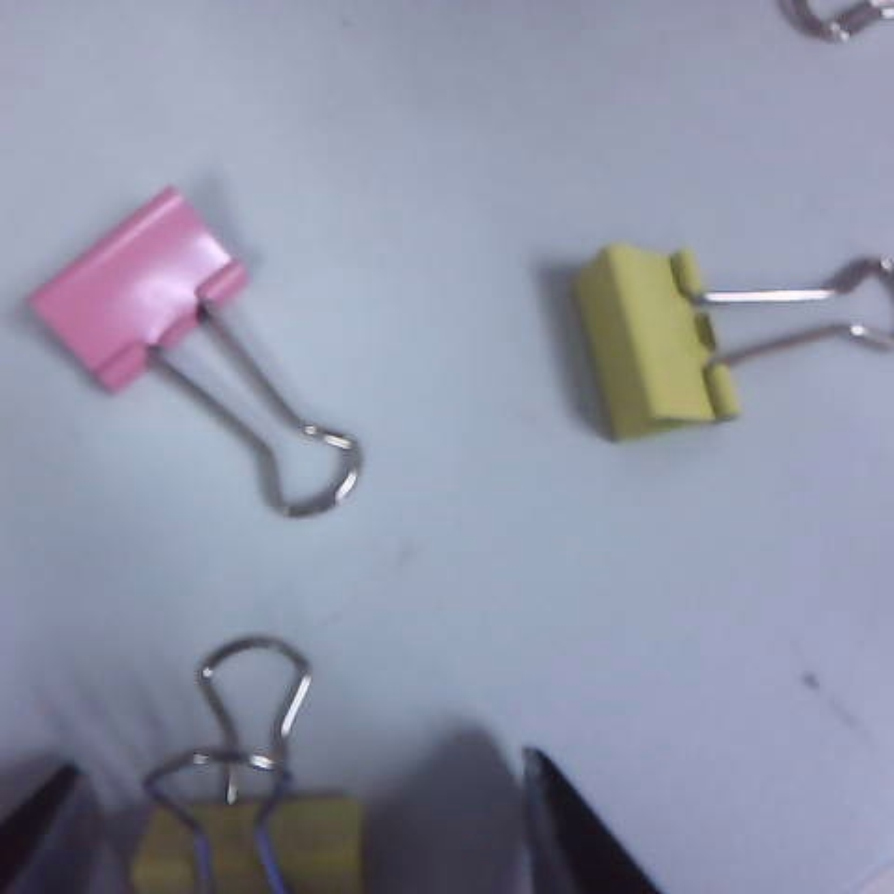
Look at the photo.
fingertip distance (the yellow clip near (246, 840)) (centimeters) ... 1
